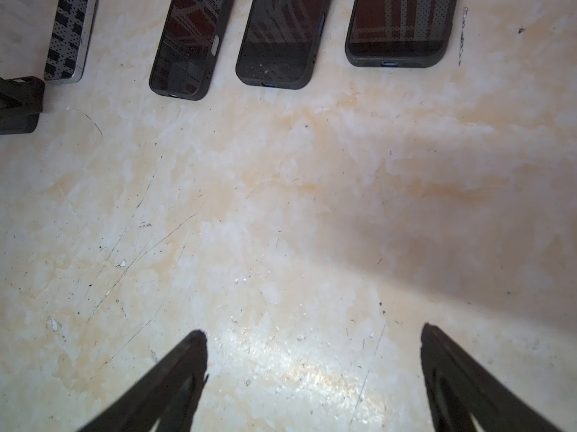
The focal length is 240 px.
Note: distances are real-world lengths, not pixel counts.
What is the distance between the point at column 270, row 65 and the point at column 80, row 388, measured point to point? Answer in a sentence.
In the real scene, the point at column 270, row 65 and the point at column 80, row 388 are separated by 35.2 cm, point to point.

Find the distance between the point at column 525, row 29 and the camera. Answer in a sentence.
The point at column 525, row 29 sits 14.2 cm from the camera.

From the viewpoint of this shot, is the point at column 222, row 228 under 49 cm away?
yes

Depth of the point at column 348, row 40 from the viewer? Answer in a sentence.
The depth of the point at column 348, row 40 is 18.3 cm.

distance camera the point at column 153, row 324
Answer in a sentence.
Along the camera's viewing axis, the point at column 153, row 324 is 24.3 cm out.

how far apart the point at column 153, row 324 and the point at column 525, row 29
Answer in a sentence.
The Euclidean distance from the point at column 153, row 324 to the point at column 525, row 29 measures 36.7 cm.

